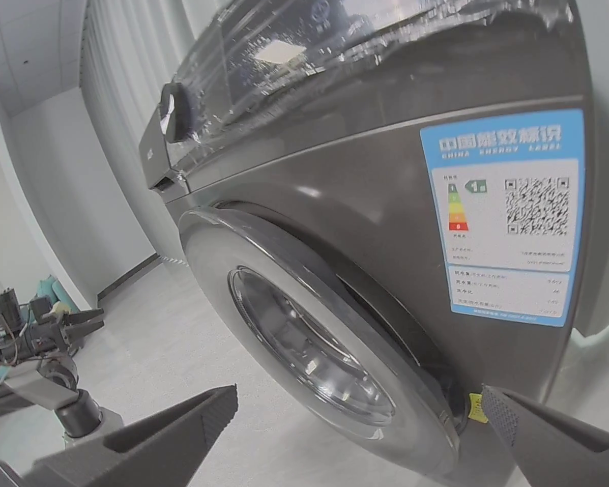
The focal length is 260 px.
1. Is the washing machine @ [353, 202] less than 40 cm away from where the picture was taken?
yes
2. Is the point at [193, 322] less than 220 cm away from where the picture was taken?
yes
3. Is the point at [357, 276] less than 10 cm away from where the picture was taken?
no
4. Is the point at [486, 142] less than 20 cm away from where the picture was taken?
yes
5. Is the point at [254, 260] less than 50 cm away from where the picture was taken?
yes
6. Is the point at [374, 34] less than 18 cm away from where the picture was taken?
yes
